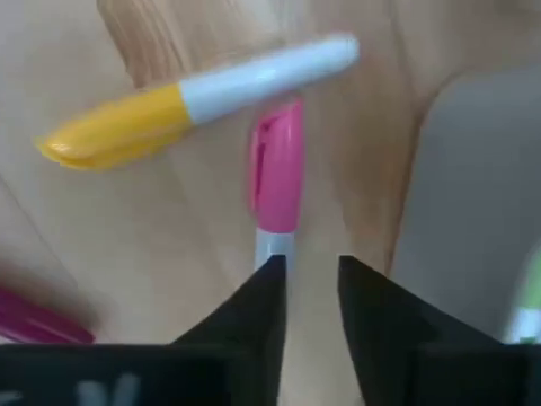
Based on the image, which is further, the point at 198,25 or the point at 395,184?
the point at 395,184

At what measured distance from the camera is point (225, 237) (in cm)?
12.0

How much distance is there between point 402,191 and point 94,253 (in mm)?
104

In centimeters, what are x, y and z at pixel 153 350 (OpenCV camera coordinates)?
(-1.1, 1.4, 3.6)

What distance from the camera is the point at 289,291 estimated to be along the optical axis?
13.0 centimetres

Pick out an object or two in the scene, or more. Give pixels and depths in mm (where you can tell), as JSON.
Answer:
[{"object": "pink marker", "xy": [276, 169], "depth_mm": 111}, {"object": "grey bin", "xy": [502, 169]}]

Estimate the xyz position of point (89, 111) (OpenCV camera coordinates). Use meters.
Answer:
(-0.051, -0.026, 0.104)

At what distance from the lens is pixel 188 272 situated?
0.12 meters

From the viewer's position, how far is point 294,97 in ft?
0.37

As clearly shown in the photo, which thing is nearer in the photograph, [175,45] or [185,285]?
[175,45]

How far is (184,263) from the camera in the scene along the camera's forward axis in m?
0.12

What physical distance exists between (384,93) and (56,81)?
9.6 cm

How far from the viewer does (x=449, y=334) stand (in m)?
0.06

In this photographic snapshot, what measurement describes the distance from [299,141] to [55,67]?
0.231ft

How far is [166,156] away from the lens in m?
0.11

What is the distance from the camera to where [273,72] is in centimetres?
10.3

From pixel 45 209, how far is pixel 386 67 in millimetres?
112
